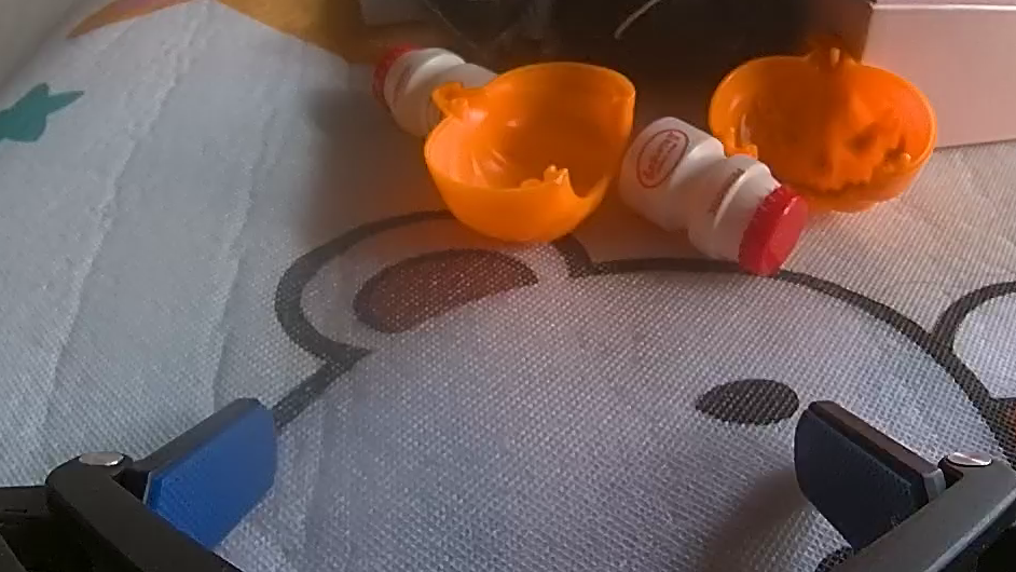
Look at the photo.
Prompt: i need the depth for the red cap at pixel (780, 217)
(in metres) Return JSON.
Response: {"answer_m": 0.178}

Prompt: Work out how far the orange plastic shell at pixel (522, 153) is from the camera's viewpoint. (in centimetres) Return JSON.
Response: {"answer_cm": 20.8}

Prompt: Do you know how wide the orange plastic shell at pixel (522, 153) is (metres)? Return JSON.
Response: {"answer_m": 0.049}

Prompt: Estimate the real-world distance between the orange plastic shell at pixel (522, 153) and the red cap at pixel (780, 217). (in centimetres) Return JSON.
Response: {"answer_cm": 6.8}

